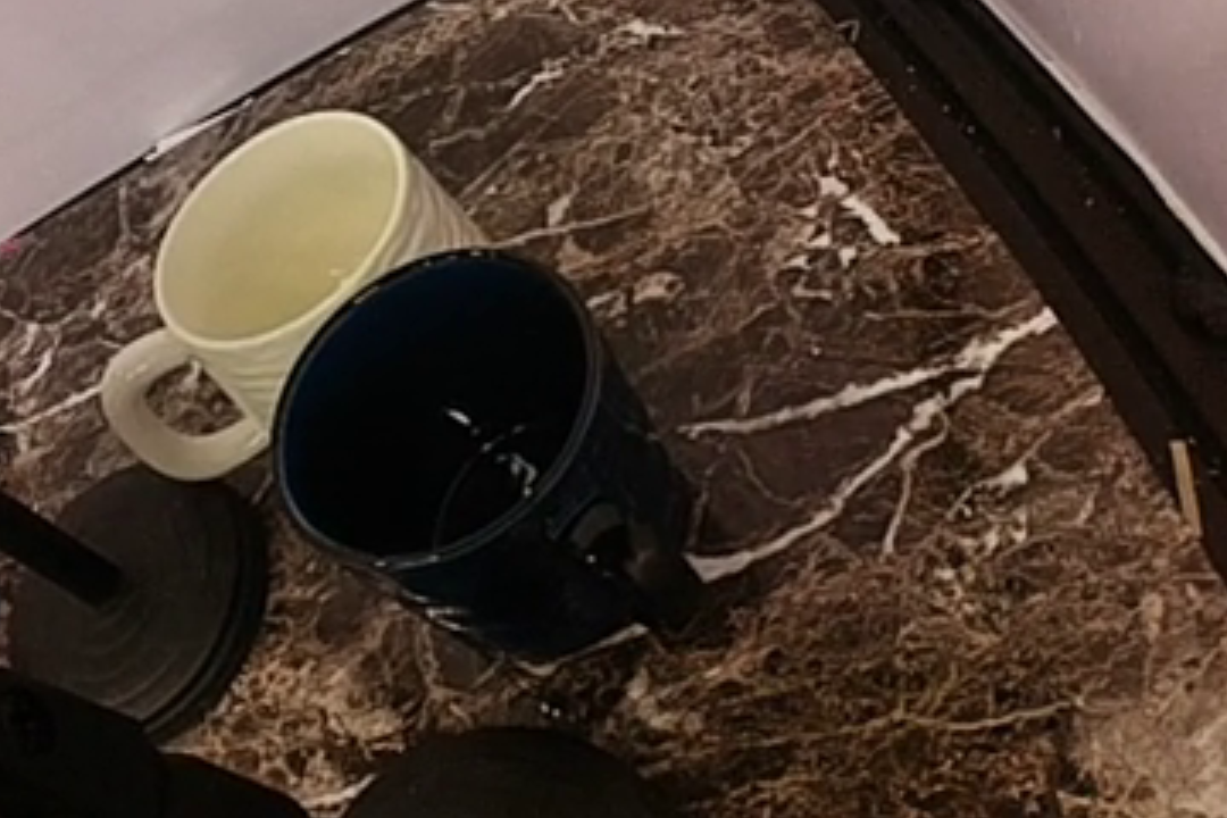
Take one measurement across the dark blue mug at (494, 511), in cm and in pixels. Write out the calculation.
True size ≈ 11.4 cm
Opposite edges: (371, 283), (571, 652)
Size in pixels = sqrt((571 - 371)^2 + (652 - 283)^2) = 420 px
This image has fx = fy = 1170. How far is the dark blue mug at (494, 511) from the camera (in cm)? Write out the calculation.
Depth = focal length * true size / size in pixels = 1170 * 11.4 / 420 = 31.8 cm
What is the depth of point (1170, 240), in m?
0.35
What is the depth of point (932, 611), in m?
0.28
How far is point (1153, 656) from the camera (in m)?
0.25
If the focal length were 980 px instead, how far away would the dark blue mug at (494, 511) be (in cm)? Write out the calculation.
Depth = focal length * true size / size in pixels = 980 * 11.4 / 420 = 26.6 cm
